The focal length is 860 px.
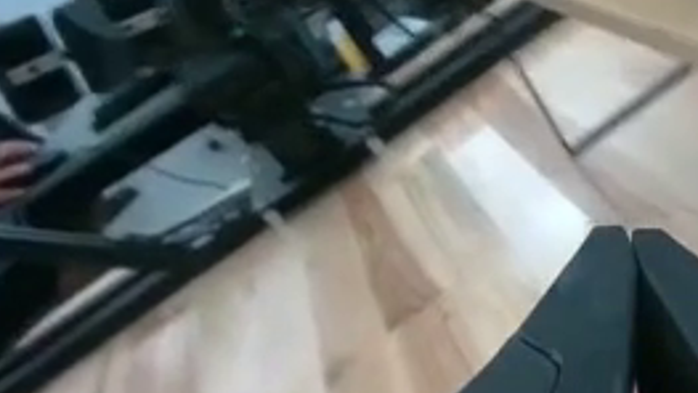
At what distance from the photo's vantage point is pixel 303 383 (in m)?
0.537

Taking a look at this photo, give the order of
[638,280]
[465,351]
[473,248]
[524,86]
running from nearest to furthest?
[638,280]
[465,351]
[473,248]
[524,86]

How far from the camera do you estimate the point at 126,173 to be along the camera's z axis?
1315 millimetres

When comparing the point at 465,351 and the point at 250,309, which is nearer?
the point at 465,351

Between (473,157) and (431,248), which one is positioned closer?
(431,248)

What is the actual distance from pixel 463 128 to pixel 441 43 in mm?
201

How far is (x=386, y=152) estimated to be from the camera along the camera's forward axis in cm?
76.9

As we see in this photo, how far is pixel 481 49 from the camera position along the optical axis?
0.799 meters

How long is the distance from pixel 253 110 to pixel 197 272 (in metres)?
0.156

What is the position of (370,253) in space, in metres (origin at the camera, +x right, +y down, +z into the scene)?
(0.017, 0.039, 0.621)

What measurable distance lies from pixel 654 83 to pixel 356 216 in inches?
10.04

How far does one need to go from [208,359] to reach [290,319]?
0.236 ft

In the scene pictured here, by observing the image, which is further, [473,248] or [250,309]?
[250,309]

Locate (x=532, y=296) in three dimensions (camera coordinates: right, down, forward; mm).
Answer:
(96, 52, 450)

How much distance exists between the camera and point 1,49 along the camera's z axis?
1.933ft

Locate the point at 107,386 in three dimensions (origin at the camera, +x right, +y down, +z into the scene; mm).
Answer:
(-176, 141, 728)

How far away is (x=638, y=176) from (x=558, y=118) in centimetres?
13.7

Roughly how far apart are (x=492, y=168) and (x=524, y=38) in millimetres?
223

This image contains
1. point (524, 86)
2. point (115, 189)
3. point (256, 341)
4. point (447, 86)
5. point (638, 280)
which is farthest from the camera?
point (115, 189)

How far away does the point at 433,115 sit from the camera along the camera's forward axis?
2.527 ft

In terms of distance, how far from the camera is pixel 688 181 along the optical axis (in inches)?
17.27

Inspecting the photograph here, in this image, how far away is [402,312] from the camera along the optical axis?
1.731 feet

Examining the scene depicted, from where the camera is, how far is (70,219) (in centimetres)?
130.6
